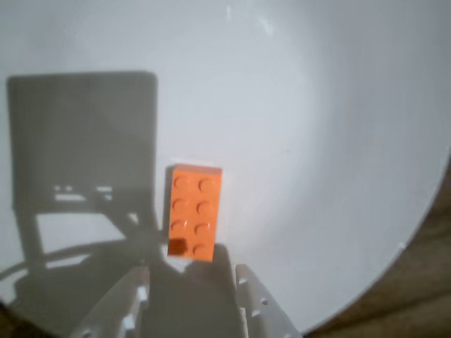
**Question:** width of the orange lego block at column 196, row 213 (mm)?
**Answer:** about 20 millimetres

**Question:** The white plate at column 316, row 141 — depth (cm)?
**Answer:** about 10.2 centimetres

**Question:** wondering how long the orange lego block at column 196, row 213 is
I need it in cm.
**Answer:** about 3.9 centimetres

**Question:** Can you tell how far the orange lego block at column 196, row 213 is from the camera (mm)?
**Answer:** about 102 millimetres

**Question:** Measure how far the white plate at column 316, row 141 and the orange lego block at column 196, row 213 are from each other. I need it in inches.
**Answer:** about 2.3 inches

